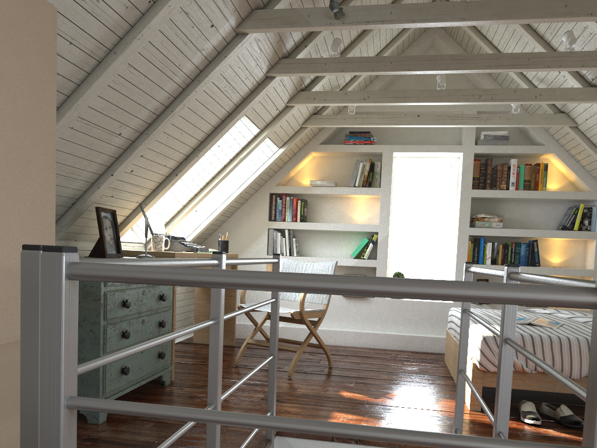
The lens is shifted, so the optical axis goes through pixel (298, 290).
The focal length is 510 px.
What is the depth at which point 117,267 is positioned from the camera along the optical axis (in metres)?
0.63

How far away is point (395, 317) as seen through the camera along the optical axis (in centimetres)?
469

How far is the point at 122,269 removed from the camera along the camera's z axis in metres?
0.63

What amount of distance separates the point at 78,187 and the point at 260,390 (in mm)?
1507

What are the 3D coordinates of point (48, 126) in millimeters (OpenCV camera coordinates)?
(-758, -497, 1552)

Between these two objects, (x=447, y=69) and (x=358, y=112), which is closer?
(x=447, y=69)

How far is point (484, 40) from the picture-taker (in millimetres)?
3959

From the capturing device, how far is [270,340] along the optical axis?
2252 mm

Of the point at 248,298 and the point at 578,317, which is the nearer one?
the point at 578,317

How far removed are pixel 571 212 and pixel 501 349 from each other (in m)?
3.64

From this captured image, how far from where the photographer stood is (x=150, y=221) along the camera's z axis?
12.7 feet

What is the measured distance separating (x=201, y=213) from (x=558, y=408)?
3.10 m

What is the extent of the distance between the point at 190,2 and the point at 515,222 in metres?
3.57

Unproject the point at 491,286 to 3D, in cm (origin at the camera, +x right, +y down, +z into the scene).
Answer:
(21, 0, 55)

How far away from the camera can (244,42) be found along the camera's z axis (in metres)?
2.51

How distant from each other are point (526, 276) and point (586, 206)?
3.82 m

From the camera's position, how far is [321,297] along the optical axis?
12.4 feet

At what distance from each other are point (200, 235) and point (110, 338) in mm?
2437

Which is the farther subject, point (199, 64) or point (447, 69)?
point (447, 69)

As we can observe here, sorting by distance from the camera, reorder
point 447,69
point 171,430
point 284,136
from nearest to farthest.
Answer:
1. point 171,430
2. point 447,69
3. point 284,136

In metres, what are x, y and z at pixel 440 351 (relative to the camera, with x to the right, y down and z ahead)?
(1.26, 0.54, 4.57)

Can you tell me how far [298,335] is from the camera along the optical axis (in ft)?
15.7

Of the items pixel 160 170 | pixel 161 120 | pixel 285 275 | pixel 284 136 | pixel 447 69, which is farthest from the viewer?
pixel 284 136
